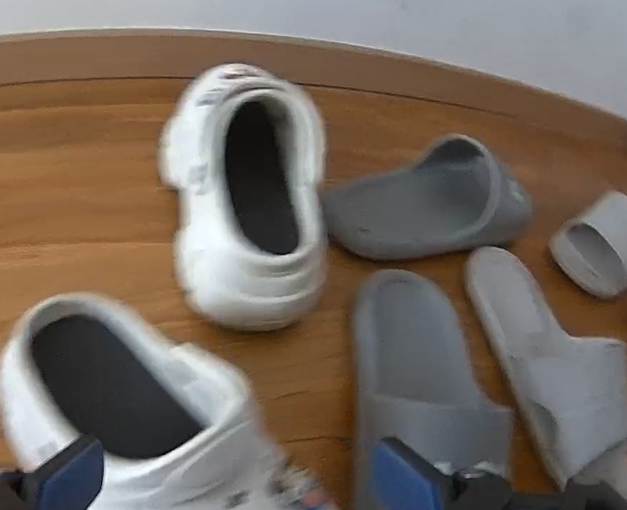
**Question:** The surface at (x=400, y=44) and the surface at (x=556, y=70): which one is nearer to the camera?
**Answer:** The surface at (x=400, y=44)

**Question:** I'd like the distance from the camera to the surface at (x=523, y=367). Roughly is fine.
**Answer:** 0.34 m

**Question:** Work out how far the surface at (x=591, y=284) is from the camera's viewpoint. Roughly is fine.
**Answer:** 0.48 m

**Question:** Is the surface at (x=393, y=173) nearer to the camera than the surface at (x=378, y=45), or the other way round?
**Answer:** The surface at (x=393, y=173)

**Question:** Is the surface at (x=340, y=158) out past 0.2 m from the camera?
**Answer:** Yes

